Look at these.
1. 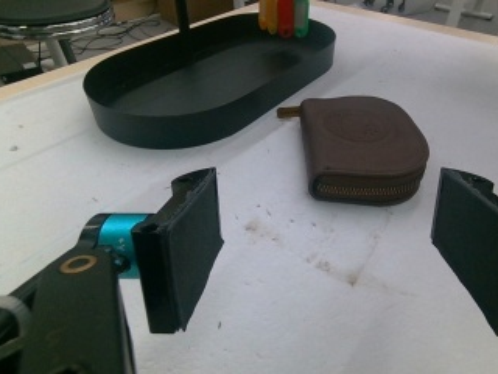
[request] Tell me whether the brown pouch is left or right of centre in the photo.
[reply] Right.
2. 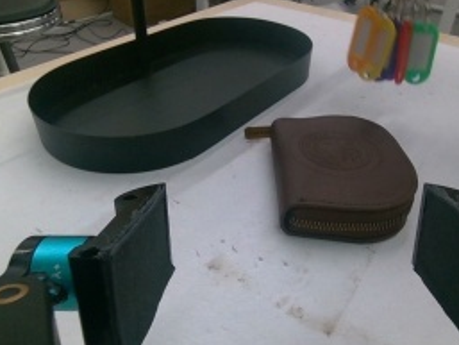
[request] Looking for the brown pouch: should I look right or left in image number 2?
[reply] Right.
